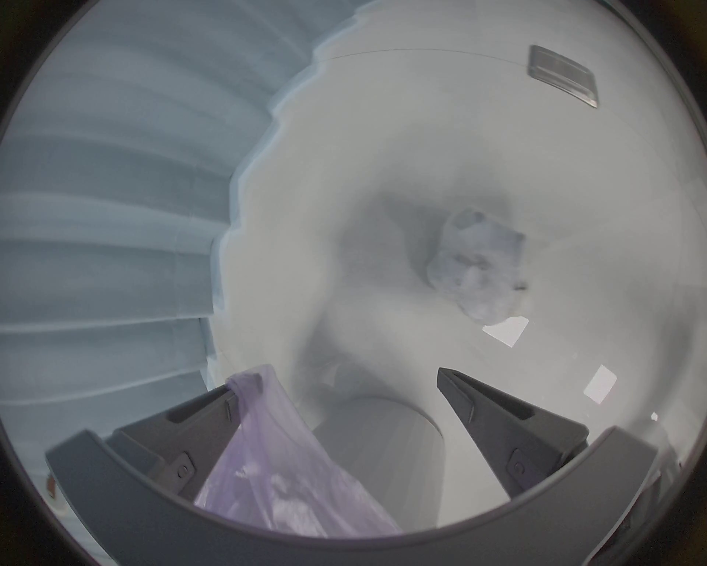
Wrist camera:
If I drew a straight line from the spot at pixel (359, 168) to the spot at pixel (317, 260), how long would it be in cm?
Approximately 14.8 centimeters.
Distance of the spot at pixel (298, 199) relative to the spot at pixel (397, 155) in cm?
Approximately 17.4 centimeters.
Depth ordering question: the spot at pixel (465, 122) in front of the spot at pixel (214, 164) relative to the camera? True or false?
True.
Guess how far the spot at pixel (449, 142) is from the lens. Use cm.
Approximately 18.7 centimeters.
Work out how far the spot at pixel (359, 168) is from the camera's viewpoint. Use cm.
Approximately 24.6 centimeters.
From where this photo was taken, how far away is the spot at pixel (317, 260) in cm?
Approximately 28.4 centimeters.
